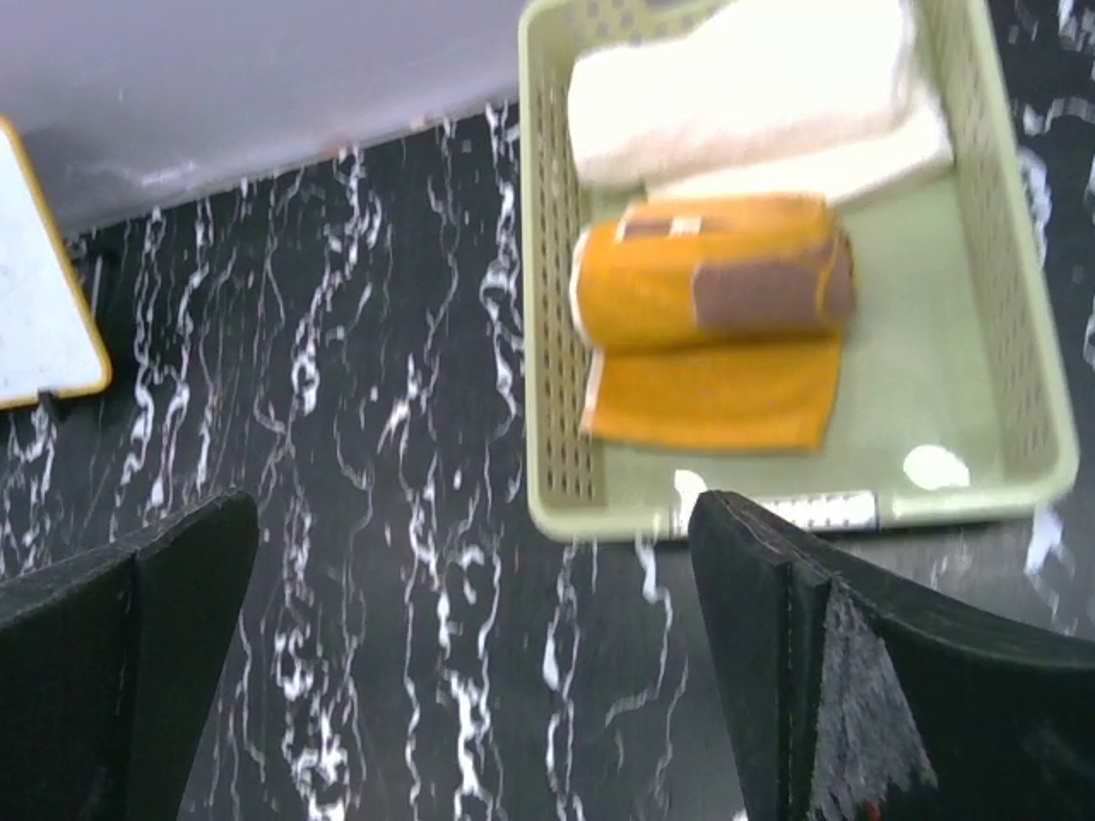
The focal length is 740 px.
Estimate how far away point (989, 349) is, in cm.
33.7
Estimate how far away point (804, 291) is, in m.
0.322
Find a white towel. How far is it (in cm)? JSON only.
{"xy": [786, 81], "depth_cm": 35.7}
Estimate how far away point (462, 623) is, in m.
0.435
